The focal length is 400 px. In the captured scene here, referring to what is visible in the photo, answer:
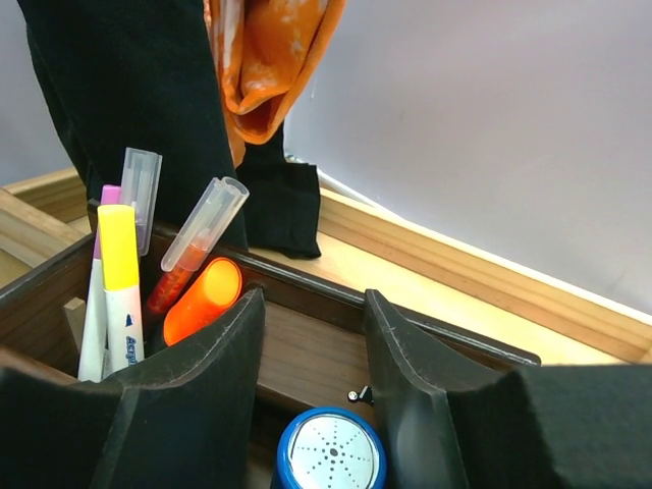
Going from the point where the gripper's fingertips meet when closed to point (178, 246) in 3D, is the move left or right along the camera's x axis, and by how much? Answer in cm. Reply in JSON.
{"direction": "left", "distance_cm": 5.1}

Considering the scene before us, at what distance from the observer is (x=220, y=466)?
9.3cm

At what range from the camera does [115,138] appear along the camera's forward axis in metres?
0.159

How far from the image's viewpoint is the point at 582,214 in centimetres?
39.7

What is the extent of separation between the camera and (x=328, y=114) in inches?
24.02

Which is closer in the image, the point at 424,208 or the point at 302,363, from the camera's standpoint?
the point at 302,363

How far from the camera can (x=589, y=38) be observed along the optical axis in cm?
35.5

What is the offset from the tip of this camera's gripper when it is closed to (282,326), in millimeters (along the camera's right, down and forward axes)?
(-12, 12, 8)

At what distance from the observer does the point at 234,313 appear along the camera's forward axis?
11.8 centimetres

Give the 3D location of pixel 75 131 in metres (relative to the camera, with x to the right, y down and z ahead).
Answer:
(-0.106, -0.048, 0.165)

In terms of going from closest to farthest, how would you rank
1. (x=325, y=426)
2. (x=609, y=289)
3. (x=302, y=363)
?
(x=325, y=426) < (x=302, y=363) < (x=609, y=289)

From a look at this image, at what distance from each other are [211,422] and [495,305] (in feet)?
1.231

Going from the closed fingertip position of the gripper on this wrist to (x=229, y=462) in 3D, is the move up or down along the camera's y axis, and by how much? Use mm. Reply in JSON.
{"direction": "down", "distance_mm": 35}

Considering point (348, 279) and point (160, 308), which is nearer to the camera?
point (160, 308)

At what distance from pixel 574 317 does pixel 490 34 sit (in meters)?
0.299

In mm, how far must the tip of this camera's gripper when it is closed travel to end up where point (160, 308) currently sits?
64

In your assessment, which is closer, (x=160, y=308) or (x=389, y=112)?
(x=160, y=308)

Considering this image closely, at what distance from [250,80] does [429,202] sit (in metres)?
0.303

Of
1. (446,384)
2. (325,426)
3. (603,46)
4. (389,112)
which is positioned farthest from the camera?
(389,112)

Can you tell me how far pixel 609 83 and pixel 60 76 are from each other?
415 mm

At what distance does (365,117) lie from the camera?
56.4 centimetres

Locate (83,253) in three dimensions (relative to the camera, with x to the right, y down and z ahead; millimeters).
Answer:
(-105, 3, 169)

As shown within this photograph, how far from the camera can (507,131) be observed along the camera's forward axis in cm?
42.9

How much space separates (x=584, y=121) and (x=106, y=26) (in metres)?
0.400

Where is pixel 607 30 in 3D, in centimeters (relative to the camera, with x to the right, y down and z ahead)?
(24.3, -18.9, 34.4)

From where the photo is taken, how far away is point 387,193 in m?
0.572

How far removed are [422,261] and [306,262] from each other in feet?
0.404
